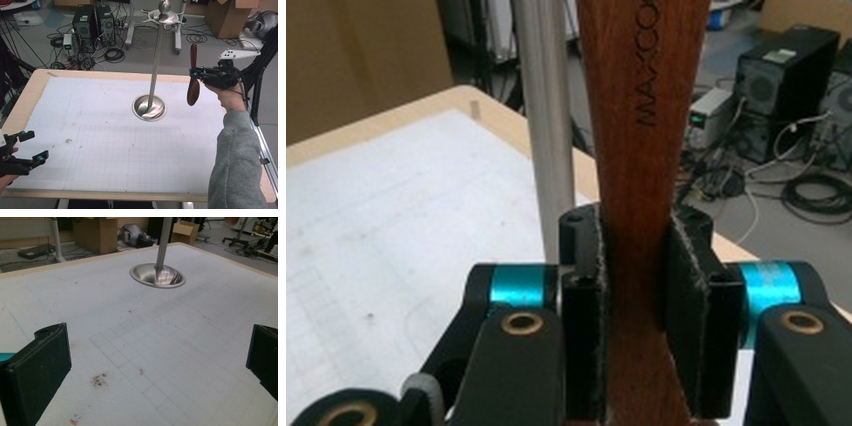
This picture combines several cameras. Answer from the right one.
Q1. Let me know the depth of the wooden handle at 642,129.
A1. I'd say 3.3 in.

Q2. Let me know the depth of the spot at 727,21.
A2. I'd say 112.5 in.

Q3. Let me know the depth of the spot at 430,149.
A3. I'd say 25.2 in.

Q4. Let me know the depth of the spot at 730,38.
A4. I'd say 104.9 in.

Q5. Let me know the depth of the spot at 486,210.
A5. I'd say 20.9 in.

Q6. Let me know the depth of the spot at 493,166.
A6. I'd say 23.5 in.

